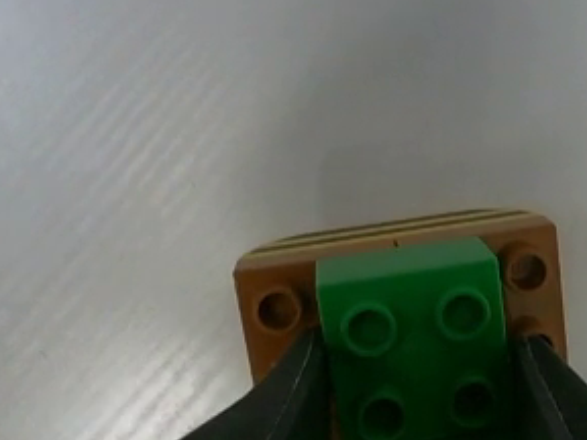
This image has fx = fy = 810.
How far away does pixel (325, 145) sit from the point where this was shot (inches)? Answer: Around 7.9 in.
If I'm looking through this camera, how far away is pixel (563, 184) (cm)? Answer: Close to 19.8 cm.
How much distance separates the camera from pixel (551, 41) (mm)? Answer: 195 mm from the camera.
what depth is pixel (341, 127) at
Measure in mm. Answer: It's 200 mm away.
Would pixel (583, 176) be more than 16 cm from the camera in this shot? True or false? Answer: true
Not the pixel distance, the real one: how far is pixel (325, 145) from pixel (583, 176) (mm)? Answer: Close to 66 mm.
